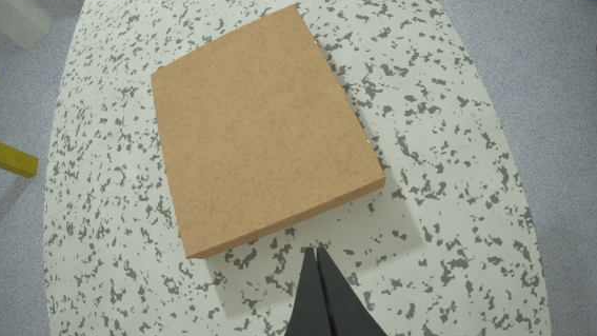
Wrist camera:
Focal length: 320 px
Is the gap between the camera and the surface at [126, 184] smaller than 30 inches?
yep
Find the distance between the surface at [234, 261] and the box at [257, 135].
4.0 inches
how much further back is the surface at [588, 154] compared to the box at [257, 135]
21.0 inches
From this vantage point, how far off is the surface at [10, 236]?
46.6 inches
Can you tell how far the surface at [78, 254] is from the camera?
11.0 inches
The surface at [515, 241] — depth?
8.0 inches
